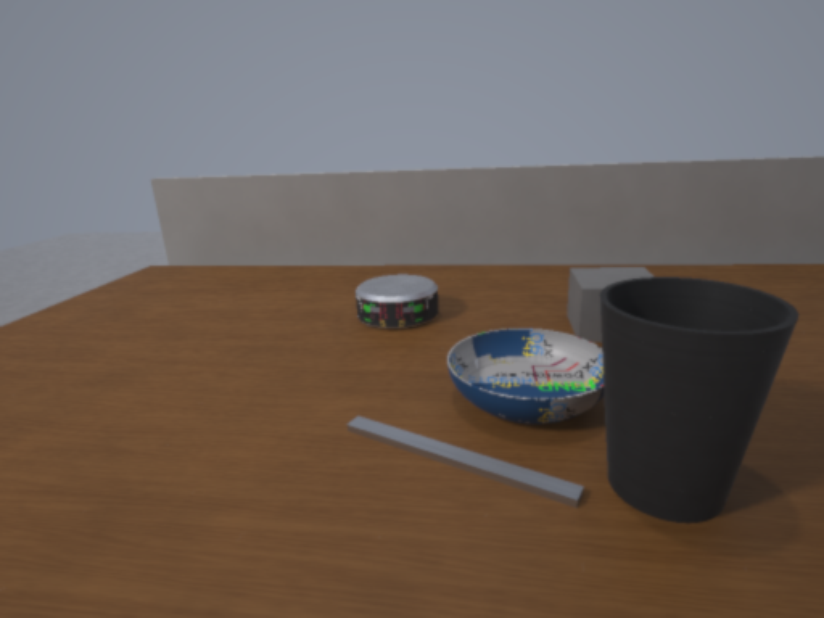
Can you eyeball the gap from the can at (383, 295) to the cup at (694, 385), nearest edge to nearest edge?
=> 0.24 m.
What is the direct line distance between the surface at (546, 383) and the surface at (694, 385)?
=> 0.16 m.
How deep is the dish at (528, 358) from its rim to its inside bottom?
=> 0.02 m.
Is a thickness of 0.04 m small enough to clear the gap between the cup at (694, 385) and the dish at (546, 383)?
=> No.
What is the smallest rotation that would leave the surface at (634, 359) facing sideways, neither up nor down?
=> 7°.
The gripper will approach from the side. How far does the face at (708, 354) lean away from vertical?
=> 7°.
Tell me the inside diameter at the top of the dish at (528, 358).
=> 0.11 m.
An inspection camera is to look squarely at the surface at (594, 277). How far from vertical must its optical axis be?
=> 0°.
